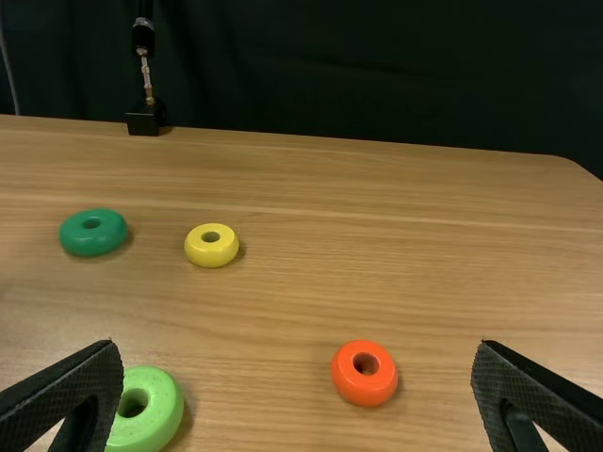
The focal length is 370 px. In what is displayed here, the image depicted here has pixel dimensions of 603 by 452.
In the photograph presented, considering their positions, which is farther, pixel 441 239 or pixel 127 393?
pixel 441 239

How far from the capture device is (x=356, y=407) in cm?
23.4

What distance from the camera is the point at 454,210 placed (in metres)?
0.443

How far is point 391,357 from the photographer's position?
0.243 m

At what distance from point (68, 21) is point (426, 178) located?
2.122ft

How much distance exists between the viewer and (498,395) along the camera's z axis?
8.2 centimetres

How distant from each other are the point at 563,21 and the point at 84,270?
74.2 centimetres

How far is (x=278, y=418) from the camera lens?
22.5cm

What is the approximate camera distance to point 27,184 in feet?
1.395

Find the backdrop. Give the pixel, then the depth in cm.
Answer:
(358, 71), 63.3 cm

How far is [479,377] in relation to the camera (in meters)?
0.091

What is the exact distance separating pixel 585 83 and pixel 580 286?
1.470ft

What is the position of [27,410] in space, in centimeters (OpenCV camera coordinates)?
(-4.8, 3.3, 6.5)

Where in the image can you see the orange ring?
[345, 376]

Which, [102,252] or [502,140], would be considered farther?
[502,140]

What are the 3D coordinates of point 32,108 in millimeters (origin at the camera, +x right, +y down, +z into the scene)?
(-515, -233, 708)

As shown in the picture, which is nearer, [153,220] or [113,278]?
[113,278]

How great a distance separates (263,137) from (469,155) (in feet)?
1.093

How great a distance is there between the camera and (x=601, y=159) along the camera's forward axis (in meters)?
0.666
